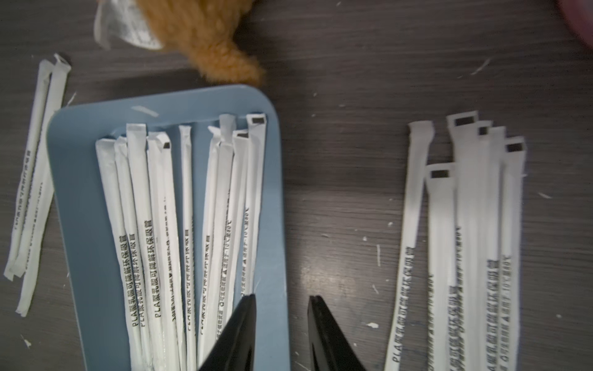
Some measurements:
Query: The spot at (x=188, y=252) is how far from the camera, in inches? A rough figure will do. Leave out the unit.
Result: 7
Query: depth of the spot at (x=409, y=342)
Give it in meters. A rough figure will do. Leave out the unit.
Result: 0.16
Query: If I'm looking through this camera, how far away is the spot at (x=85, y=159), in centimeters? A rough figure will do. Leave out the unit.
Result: 18
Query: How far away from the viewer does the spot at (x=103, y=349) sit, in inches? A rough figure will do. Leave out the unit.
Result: 8
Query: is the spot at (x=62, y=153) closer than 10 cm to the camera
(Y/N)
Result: N.
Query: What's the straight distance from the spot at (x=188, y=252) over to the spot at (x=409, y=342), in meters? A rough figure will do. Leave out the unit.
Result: 0.19
